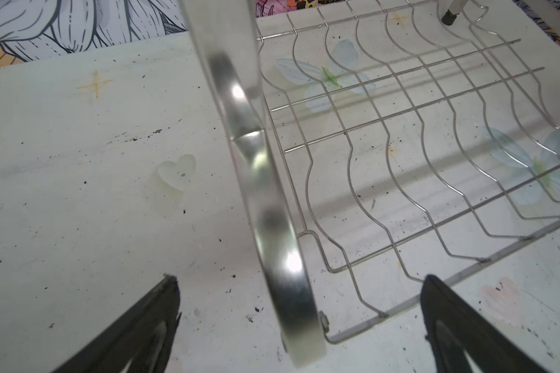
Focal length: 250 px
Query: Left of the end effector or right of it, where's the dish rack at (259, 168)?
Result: left
